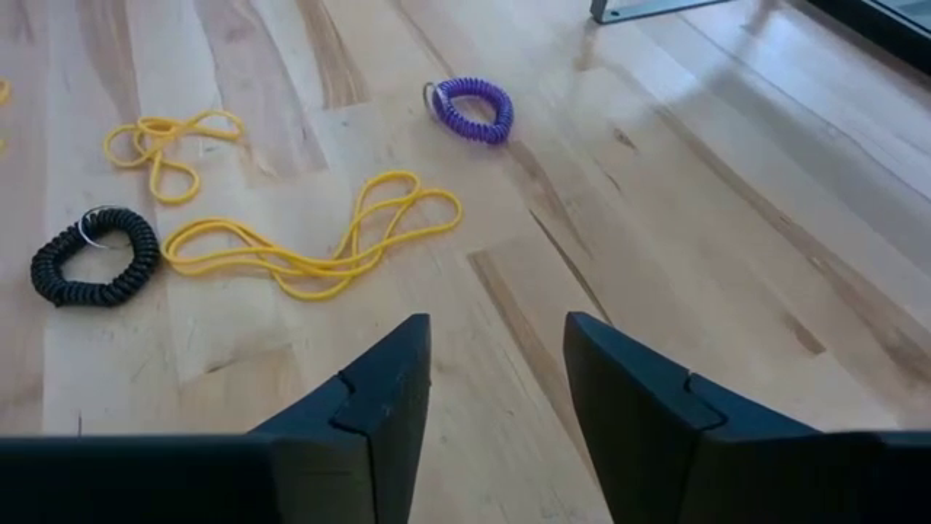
To crop the black coil at [63, 291] out of this picture while leaving the purple coil at [489, 133] in, which edge, right or left, should the crop come from?
[A] left
[B] right
=> A
To drag the purple coil at [489, 133] away from the black coil at [63, 291], should I pull it leftward in the picture?
[A] yes
[B] no
=> B
